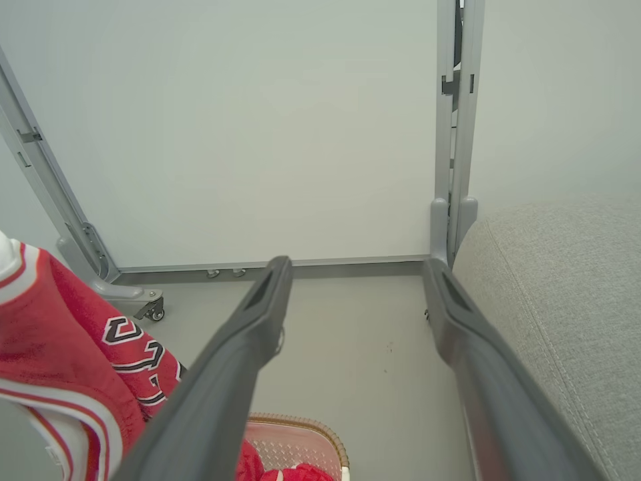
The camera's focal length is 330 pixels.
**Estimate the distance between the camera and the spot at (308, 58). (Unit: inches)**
25.9in.

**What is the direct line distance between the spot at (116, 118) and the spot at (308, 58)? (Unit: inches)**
18.7in.

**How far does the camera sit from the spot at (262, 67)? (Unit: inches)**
26.8in.

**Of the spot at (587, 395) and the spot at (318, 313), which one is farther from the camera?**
The spot at (318, 313).

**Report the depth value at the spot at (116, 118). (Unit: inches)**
30.9in.

